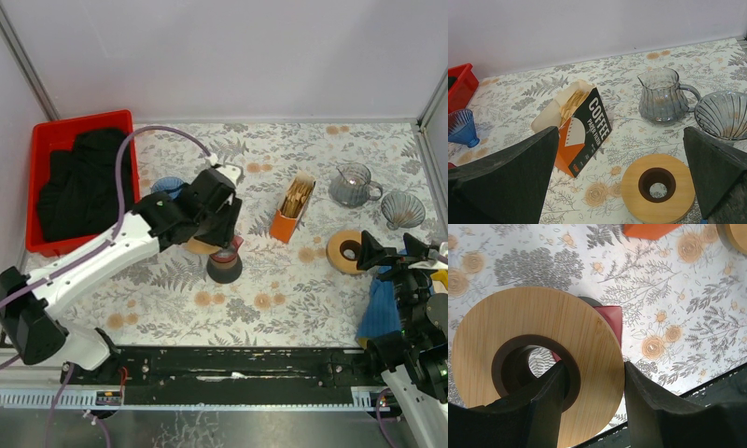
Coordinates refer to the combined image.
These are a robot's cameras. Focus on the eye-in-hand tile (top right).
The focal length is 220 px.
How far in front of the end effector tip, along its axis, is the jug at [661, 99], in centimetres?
The along-axis distance from the fingertips to the jug at [661, 99] works out to 20.8 cm.
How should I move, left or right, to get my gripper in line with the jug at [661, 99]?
To center on the jug at [661, 99], the arm must translate right.
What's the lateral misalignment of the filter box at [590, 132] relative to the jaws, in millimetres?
The lateral offset of the filter box at [590, 132] from the gripper fingertips is 61 mm left.
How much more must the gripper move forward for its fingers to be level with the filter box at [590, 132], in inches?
Depth-wise, along the approach, the filter box at [590, 132] lies in front of the fingers by 5.9 in.
